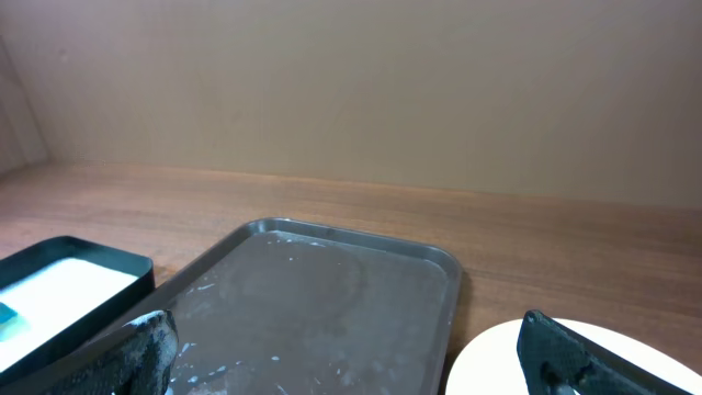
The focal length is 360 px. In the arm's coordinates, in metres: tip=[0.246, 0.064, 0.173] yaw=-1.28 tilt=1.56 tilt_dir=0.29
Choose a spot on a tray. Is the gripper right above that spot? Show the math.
Tray: pixel (310, 305)
Spot straight below the gripper: below the picture
Error right in the picture ≈ -0.046 m
Error up in the picture ≈ 0.207 m
Picture right, in the arm's axes = (cos(yaw), sin(yaw)) = (cos(-1.28), sin(-1.28)) = (0.287, -0.958)
Picture up, in the arm's axes = (-sin(yaw), cos(yaw)) = (0.958, 0.287)
Move = error right × picture right + error up × picture up = -0.046 × (0.287, -0.958) + 0.207 × (0.958, 0.287) = (0.185, 0.103) m
Goal = tip + move = (0.246, 0.064) + (0.185, 0.103) = (0.431, 0.167) m
Distance to move = √(0.185² + 0.103²) = 0.212 m
Lined up (within 0.02 m)? 0.212 ≥ 0.02, so no
